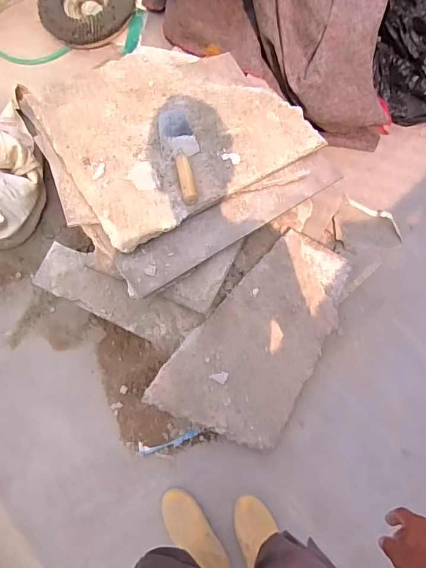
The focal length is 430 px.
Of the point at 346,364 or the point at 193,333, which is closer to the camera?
the point at 193,333

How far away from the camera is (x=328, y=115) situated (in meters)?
1.33

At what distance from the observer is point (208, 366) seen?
3.633ft

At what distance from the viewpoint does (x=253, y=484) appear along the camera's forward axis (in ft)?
3.85

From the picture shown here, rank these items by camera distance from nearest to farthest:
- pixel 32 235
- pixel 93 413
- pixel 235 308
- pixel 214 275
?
pixel 214 275 → pixel 235 308 → pixel 93 413 → pixel 32 235

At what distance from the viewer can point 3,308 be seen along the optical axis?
133.8 cm

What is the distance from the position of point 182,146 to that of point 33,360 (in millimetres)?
780

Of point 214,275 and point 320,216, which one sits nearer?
point 214,275

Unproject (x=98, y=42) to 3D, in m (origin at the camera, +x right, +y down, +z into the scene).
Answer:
(-0.452, -0.949, 1.684)

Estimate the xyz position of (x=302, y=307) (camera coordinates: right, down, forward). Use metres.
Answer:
(0.241, 0.063, 1.156)

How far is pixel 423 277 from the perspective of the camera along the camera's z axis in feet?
4.46

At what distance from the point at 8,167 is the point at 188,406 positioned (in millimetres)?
875

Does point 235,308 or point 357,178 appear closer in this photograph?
point 235,308

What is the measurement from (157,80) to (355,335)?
3.083ft

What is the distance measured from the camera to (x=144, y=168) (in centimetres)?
99.5

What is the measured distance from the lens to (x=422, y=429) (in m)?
1.24

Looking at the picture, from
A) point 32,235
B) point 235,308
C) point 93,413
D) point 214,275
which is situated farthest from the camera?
point 32,235

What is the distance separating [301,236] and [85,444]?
2.806 ft

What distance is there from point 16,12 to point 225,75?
1.11 meters

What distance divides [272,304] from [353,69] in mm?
737

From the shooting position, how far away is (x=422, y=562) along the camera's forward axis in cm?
50.8

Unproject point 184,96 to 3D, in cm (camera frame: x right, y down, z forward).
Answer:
(-7.8, -50.6, 115.6)

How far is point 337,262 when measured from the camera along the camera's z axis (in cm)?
122.3
